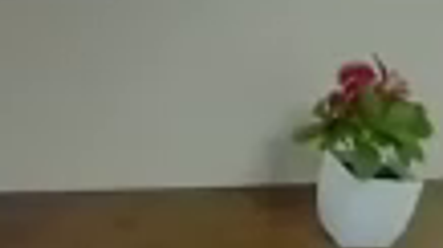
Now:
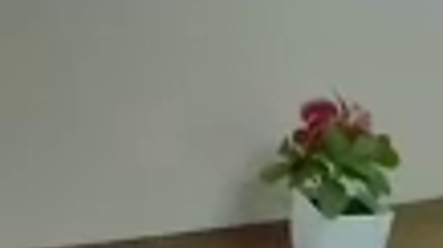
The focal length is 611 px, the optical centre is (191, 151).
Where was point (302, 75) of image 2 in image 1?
[343, 37]
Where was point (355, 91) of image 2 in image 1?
[394, 58]
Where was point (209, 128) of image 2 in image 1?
[242, 84]
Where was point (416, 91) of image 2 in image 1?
out of view
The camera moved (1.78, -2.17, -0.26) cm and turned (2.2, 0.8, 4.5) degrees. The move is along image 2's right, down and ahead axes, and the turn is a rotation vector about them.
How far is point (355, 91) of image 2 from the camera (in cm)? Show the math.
Same point in image 1: (394, 58)
Lens distortion: too large to triangulate
Depth: about 61.8 cm
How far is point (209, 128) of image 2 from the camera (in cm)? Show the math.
Same point in image 1: (242, 84)
Lens distortion: small
Corrected for the turn = (242, 84) rotated by (-2.2, -0.8, -4.5) degrees = (229, 104)
Parallax in y = 104 - 128 = -24 px
Pixels from centre = 104 - 151 = -47 px
Depth = (focal length * move down - pixels from centre * move ahead) / parallax = (611 * (-2.17) - (-47) * (-0.26)) / (-24) = (-1325.87 - 12.22) / (-24) = -1338.09 / (-24) = 55.8 cm
